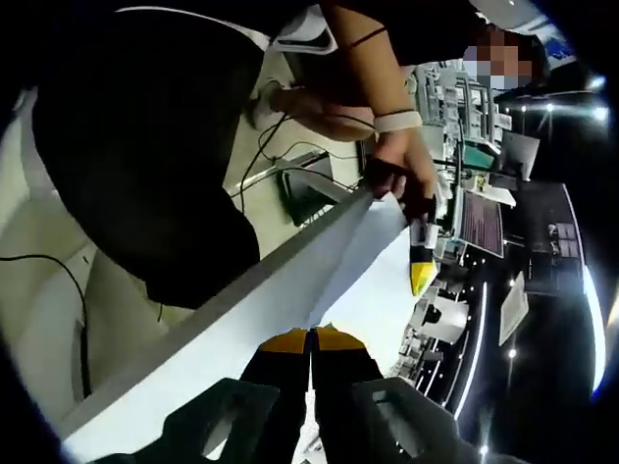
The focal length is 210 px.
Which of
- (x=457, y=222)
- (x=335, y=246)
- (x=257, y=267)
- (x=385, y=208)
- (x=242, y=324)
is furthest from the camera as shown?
(x=457, y=222)

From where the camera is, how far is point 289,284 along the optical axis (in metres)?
0.171

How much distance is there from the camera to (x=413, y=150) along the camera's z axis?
214 mm

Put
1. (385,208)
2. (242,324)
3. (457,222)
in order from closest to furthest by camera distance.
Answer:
(242,324)
(385,208)
(457,222)

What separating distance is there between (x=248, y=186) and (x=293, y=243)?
2.786 ft

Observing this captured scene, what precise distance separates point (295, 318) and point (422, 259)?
17.2 cm

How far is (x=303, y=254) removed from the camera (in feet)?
0.587

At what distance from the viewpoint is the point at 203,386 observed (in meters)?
0.111

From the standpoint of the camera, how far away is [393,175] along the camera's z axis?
243mm

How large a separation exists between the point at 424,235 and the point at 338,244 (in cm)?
11.7

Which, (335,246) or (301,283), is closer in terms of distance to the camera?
(301,283)

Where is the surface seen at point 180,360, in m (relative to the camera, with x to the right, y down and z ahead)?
(-0.085, 0.084, 0.096)

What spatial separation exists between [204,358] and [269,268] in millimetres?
88

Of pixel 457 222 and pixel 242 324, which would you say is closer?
pixel 242 324

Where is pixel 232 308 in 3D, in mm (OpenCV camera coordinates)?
(-53, 52, 128)

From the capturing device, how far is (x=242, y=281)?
0.151 m

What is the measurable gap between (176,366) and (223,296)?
0.065 meters

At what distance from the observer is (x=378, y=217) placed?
248 millimetres

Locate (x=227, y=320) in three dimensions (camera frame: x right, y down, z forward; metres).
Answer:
(-0.057, 0.061, 0.125)

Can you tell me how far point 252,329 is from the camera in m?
0.145

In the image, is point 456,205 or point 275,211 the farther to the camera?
point 275,211

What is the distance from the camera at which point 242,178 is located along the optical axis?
921mm

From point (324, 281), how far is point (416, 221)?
147 mm
